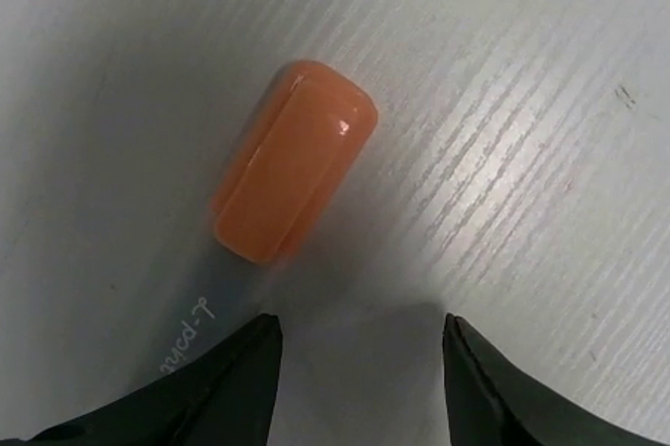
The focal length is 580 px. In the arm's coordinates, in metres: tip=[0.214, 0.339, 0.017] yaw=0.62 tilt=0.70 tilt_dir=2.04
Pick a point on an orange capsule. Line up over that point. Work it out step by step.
Orange capsule: pixel (314, 125)
Where the gripper would land: (359, 326)
Error right in the image ≈ -0.011 m
Error up in the image ≈ 0.051 m
Image right, in the arm's axes = (cos(yaw), sin(yaw)) = (cos(0.62), sin(0.62)) = (0.814, 0.581)
Image up, in the arm's axes = (-sin(yaw), cos(yaw)) = (-0.581, 0.814)
Move = error right × image right + error up × image up = -0.011 × (0.814, 0.581) + 0.051 × (-0.581, 0.814) = (-0.039, 0.035) m
New position = tip + move = (0.214, 0.339) + (-0.039, 0.035) = (0.175, 0.374) m
Distance to move = √((-0.039)² + 0.035²) = 0.052 m
Lined up already (within 0.02 m)? 0.052 ≥ 0.02, so no
